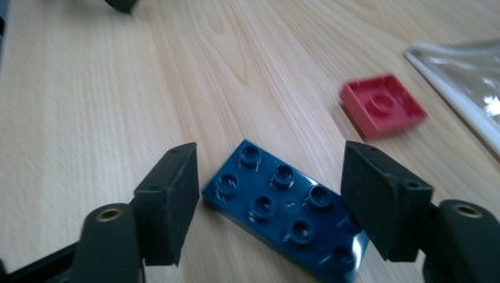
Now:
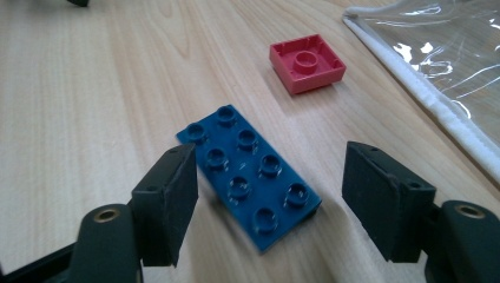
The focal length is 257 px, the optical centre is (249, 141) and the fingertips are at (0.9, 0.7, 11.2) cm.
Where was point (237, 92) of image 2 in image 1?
[306, 130]
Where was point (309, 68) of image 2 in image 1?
[384, 112]
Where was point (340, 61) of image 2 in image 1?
[422, 110]
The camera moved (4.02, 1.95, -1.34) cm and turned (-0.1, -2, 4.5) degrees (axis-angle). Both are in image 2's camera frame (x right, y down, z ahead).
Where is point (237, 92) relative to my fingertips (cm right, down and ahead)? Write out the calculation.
Same point in image 1: (306, 130)
Lens distortion: small
With the camera's turn undone = (306, 130) rotated by (0.1, 2, -4.5) degrees = (314, 125)
Shift in x = 314 − 237 = 77 px
Pixels from centre = 314 − 249 = 65 px
Depth = (focal length × move right − pixels from centre × move ahead) / shift = (257 × 4.02 − 65 × (-1.34)) / 77 = (1033.14 − (-87.1)) / 77 = 1120.24 / 77 = 14.5 cm
Right of the camera = (x − centre x) × depth / focal length = (237 − 249) × 14.5 / 257 = -0.7 cm
Down from the camera = (y − centre y) × depth / focal length = (92 − 141) × 14.5 / 257 = -2.8 cm
Offset = (right, down, depth) − fingertips = (-0.7, -2.8, 14.5) − (0.9, 0.7, 11.2) = (-1.6, -3.5, 3.3) cm
Is that point where the fingertips would close? no
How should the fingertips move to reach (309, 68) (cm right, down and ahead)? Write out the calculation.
Same point in image 1: (384, 112)
Lens distortion: small
With the camera's turn undone = (384, 112) rotated by (0.1, 2, -4.5) degrees = (393, 100)
Shift in x = 393 − 309 = 84 px
Pixels from centre = 393 − 249 = 144 px
Depth = (focal length × move right − pixels from centre × move ahead) / shift = (257 × 4.02 − 144 × (-1.34)) / 84 = (1033.14 − (-192.96)) / 84 = 1226.1 / 84 = 14.6 cm
Right of the camera = (x − centre x) × depth / focal length = (309 − 249) × 14.6 / 257 = 3.4 cm
Down from the camera = (y − centre y) × depth / focal length = (68 − 141) × 14.6 / 257 = -4.1 cm
Offset = (right, down, depth) − fingertips = (3.4, -4.1, 14.6) − (0.9, 0.7, 11.2) = (2.5, -4.8, 3.4) cm
Is that point where the fingertips would close? no
